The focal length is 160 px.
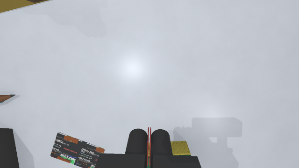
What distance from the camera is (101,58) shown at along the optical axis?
0.784 ft

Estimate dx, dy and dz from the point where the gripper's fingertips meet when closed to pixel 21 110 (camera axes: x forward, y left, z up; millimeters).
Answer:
(144, 212, -3)

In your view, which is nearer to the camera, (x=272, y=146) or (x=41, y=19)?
(x=41, y=19)

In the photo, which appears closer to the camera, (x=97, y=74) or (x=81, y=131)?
(x=97, y=74)

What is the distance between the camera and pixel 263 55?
0.235m

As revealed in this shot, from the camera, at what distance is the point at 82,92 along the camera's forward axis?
253mm

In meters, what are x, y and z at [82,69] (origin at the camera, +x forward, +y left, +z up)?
(0.244, 0.103, 0.022)

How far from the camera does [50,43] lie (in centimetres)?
23.4

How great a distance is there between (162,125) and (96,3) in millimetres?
210

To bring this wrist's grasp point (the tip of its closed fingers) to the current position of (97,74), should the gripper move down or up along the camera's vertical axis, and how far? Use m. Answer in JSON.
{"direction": "up", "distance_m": 0.057}

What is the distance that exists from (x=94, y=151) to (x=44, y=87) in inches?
5.39

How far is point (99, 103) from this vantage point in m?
0.258

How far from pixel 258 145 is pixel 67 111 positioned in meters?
0.330

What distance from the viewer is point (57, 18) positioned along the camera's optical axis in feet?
0.738

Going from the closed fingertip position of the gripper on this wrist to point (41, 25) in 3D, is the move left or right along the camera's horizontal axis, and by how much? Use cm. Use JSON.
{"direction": "left", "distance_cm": 15.5}

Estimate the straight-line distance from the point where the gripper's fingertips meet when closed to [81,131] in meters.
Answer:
0.196

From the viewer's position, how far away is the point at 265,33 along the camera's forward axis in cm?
22.7

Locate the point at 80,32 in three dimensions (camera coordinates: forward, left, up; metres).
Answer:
(0.229, 0.099, 0.074)

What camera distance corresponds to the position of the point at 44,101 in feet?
0.849

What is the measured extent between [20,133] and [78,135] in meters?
0.101

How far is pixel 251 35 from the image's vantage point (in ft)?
0.746

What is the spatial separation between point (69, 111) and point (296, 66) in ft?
1.182

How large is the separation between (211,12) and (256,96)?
149 mm

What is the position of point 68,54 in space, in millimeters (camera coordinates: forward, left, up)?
(238, 121, 44)
